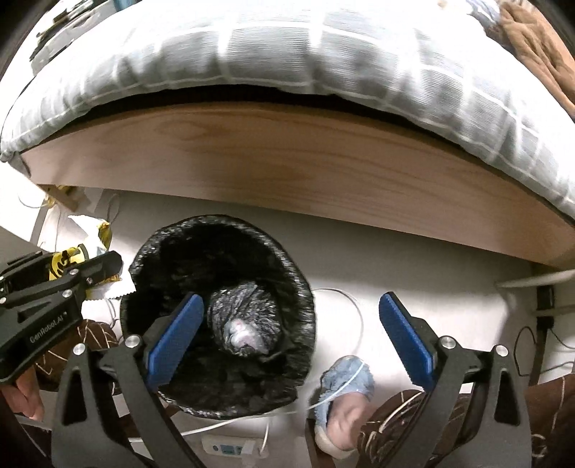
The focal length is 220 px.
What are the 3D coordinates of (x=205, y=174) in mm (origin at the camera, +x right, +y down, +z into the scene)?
(-103, -70, 240)

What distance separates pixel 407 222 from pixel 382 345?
1.148ft

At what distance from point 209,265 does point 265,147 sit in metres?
0.271

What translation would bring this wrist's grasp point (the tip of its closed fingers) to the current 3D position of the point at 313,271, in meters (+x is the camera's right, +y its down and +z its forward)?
(0.048, 0.051, 0.386)

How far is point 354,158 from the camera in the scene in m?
0.179

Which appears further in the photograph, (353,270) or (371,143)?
(353,270)

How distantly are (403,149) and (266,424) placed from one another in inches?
23.41

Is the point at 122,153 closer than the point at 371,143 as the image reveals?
No

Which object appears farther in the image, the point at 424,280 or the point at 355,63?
the point at 424,280

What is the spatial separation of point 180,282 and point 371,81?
389 mm

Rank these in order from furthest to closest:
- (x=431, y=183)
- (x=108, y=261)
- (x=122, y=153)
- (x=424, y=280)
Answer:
(x=424, y=280), (x=122, y=153), (x=431, y=183), (x=108, y=261)

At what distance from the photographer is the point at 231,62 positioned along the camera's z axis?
0.091 metres

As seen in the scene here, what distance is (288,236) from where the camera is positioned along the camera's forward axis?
541 millimetres

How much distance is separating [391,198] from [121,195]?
0.798 m

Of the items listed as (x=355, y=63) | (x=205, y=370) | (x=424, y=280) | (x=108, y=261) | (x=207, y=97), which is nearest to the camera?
(x=355, y=63)

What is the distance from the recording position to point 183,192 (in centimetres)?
29.4

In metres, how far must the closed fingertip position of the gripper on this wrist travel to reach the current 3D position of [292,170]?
0.130

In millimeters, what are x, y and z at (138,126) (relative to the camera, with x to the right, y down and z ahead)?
(-156, -109, 164)

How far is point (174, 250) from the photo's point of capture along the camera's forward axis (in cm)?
30.5

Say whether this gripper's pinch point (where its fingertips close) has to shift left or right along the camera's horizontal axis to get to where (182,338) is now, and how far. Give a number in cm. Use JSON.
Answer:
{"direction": "left", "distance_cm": 5.0}

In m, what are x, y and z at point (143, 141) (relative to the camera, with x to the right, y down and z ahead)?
(-0.163, -0.101, 0.187)

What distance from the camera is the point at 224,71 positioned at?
0.097m

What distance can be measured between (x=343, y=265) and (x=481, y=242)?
1.058 ft

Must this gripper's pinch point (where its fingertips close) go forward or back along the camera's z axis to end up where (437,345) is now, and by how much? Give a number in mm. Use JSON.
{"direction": "back", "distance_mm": 66}

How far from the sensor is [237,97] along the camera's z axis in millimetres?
144

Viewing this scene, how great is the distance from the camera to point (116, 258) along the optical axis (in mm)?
129

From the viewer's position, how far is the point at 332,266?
1.706 ft
